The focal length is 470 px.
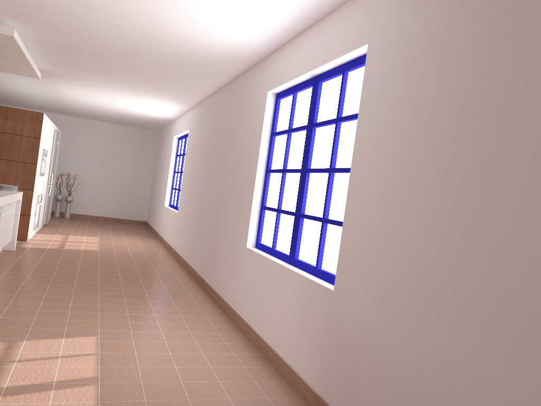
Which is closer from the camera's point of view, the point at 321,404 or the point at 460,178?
the point at 460,178

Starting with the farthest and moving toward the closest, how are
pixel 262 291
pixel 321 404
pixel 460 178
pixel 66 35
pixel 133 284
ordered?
pixel 133 284 → pixel 66 35 → pixel 262 291 → pixel 321 404 → pixel 460 178

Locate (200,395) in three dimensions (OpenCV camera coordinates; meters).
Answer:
(-0.41, 1.12, 2.71)

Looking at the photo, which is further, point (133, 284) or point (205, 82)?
point (205, 82)

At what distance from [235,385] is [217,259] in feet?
7.76

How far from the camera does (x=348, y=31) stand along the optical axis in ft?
9.62

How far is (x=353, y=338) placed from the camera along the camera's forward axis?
245cm

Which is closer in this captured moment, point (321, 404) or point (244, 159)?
point (321, 404)

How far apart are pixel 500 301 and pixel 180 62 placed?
4288 millimetres

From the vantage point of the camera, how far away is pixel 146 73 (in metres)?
5.81

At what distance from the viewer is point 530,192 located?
156cm

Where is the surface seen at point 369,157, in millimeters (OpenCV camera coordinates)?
(533, -243, 2521)

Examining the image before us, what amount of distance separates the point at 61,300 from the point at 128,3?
2.64 meters

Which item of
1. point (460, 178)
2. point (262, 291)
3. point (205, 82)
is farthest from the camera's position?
point (205, 82)

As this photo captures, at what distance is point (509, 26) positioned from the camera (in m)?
1.73

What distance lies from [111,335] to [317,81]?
2449 millimetres

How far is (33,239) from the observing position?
7472 millimetres

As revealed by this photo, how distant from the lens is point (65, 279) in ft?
16.7

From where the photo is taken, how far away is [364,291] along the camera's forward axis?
2405mm

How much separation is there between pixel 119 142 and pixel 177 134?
3617mm

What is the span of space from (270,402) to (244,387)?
0.73ft

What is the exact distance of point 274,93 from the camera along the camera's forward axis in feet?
14.1

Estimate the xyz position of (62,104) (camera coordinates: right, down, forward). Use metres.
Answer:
(-4.34, -2.04, 9.76)
